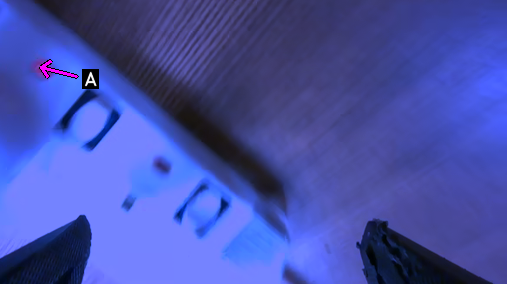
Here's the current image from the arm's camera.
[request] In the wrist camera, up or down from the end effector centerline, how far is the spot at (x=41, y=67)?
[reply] Up 2.0 inches
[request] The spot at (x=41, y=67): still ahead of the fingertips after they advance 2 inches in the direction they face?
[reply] No
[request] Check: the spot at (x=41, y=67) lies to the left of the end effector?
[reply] Yes
